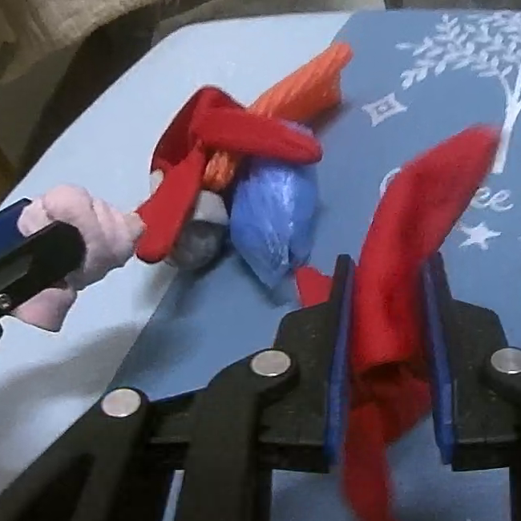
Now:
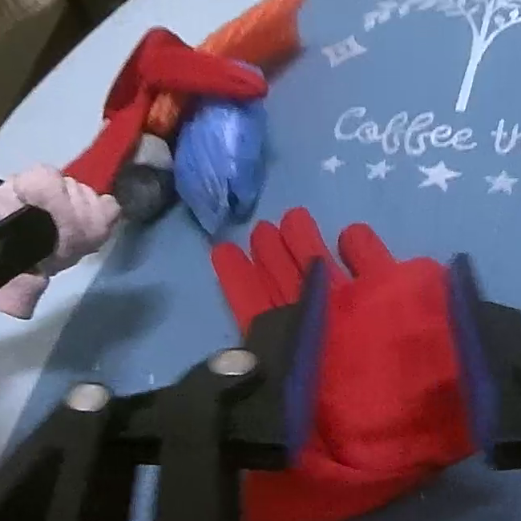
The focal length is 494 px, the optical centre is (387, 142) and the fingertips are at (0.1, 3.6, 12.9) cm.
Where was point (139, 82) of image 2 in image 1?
[193, 139]
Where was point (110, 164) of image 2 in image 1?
[173, 222]
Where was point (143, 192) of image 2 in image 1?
[199, 245]
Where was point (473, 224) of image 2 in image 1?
[511, 281]
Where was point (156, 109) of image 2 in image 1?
[212, 167]
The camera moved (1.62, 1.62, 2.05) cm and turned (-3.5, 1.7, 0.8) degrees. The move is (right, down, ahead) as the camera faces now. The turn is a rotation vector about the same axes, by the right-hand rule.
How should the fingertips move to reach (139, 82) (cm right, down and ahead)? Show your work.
Match in image 1: (193, 139)
Lens distortion: too large to triangulate
Estimated depth ≈ 24.4 cm
Right of the camera ≈ -13.6 cm
Down from the camera ≈ -3.3 cm
Offset = (right, down, depth) - fingertips = (-13.6, -3.3, 24.4) - (0.1, 3.6, 12.9) = (-13.7, -6.9, 11.5) cm
Between the fingers? no
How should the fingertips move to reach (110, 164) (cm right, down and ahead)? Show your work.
Match in image 1: (173, 222)
Lens distortion: too large to triangulate
Estimated depth ≈ 20.1 cm
Right of the camera ≈ -12.8 cm
Down from the camera ≈ 1.0 cm
Offset = (right, down, depth) - fingertips = (-12.8, 1.0, 20.1) - (0.1, 3.6, 12.9) = (-12.9, -2.6, 7.2) cm
Between the fingers? no
